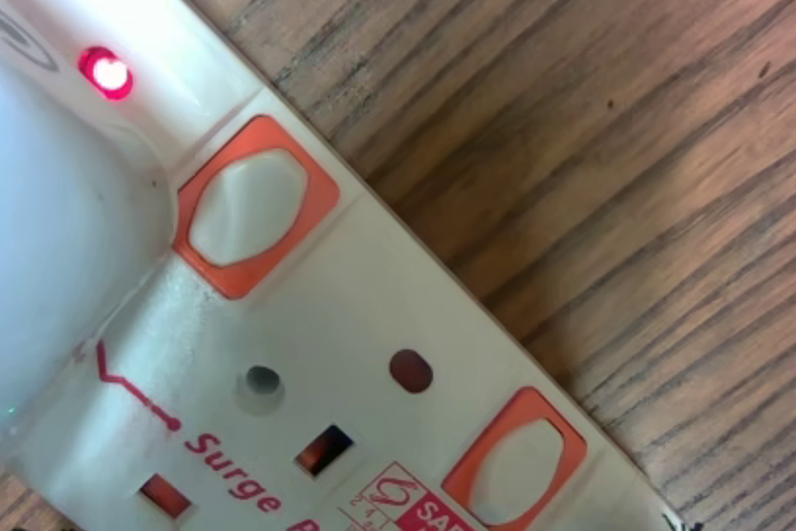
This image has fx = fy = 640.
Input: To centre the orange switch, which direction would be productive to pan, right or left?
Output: Left
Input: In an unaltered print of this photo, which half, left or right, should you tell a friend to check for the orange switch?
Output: Left
